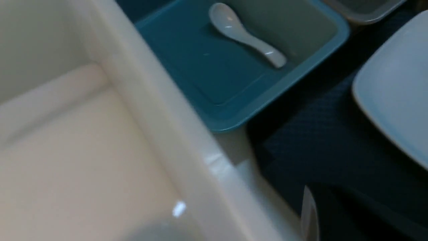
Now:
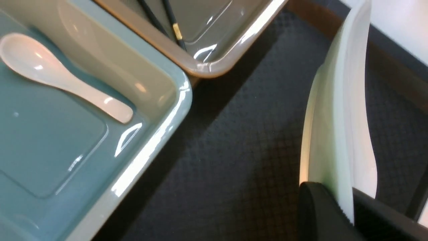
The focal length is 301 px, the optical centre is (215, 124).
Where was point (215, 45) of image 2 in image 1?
hidden
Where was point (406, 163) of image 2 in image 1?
out of view
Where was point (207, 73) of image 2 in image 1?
[362, 20]
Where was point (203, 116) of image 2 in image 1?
[344, 71]
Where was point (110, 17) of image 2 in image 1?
out of view
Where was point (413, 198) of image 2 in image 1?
out of view
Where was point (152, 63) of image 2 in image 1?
[321, 10]
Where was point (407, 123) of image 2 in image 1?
out of view
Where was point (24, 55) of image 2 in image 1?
[220, 17]
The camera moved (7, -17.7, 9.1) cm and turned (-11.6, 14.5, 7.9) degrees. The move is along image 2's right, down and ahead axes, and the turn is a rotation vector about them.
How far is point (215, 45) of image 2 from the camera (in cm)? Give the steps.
Same point in image 1: hidden, so can't triangulate
Depth by eye ≈ 39.1 cm
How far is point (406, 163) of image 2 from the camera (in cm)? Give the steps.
Same point in image 1: out of view, so can't triangulate
Depth by eye ≈ 38.9 cm
